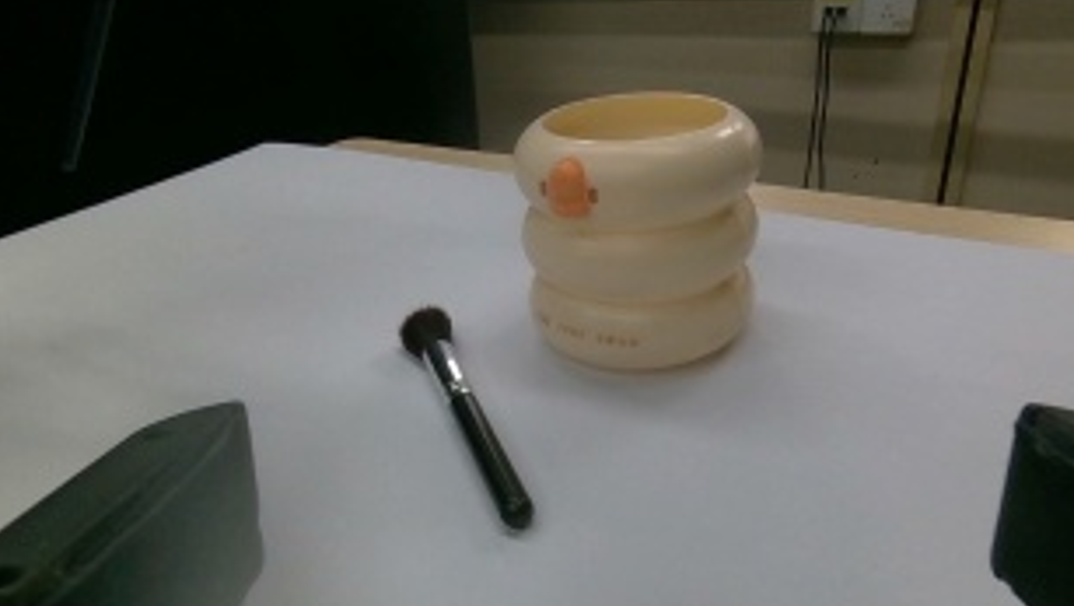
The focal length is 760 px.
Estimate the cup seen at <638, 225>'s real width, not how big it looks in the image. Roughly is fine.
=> 10 cm
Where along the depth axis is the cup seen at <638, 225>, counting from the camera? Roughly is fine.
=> 29 cm
